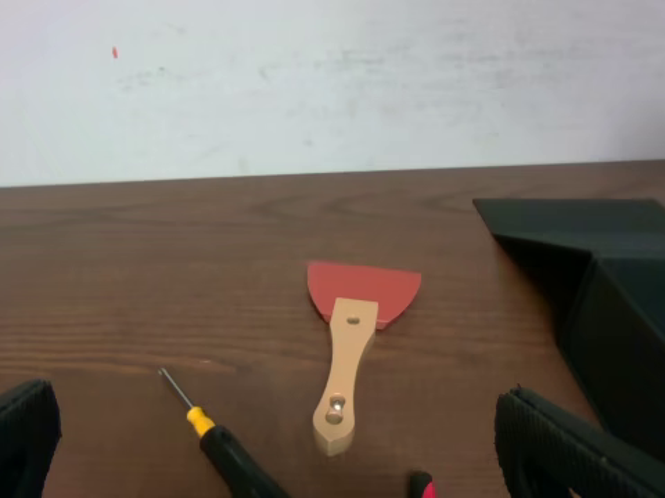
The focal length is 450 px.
To grasp the screwdriver located at (229,461), the jaws have to slide left.
Taken left-right from the claw, the orange-bladed scraper located at (362,295) is located 6.6 cm to the right.
Looking down the gripper's axis, the fingertips are behind the screwdriver located at (229,461) by 9.9 cm.
In this camera frame, the fingers aim at the screwdriver located at (229,461) once they move down.
